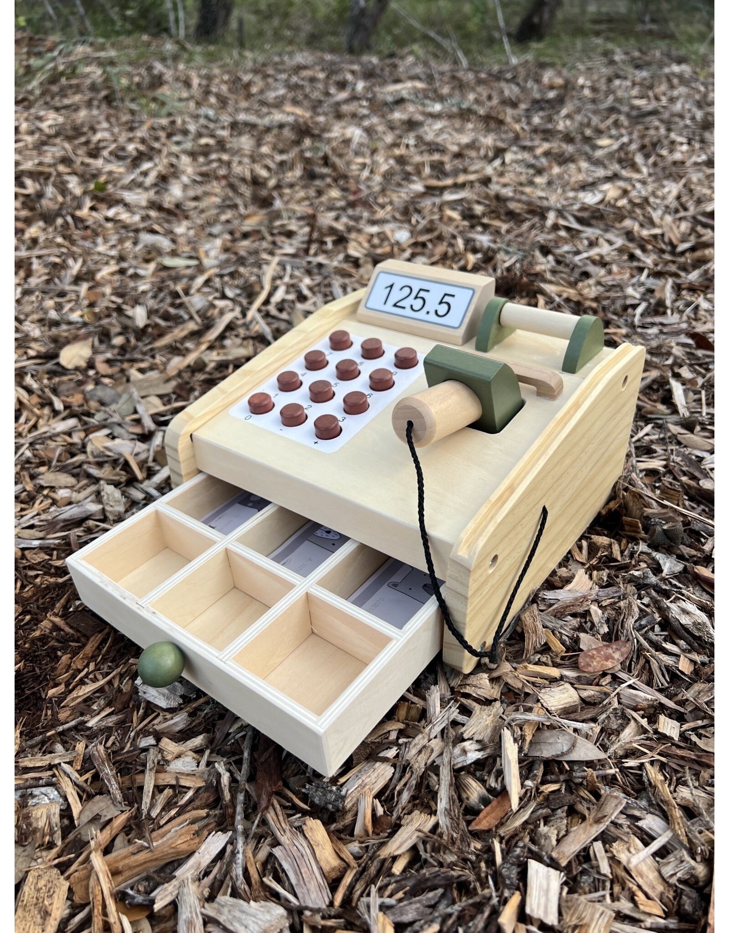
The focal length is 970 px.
From the lens, the wood chip at (588, 827) is about 41.1 centimetres away.
Along the camera's viewing axis, the braided black string is 42.9 centimetres out.
Subtracting the depth of the spot at (195, 757) from that of the spot at (502, 318) gives 8.0 centimetres.
The distance from the camera to the spot at (441, 769) comes out to 43.6 centimetres.
From the lens, the spot at (355, 537) is about 45.9 centimetres away.
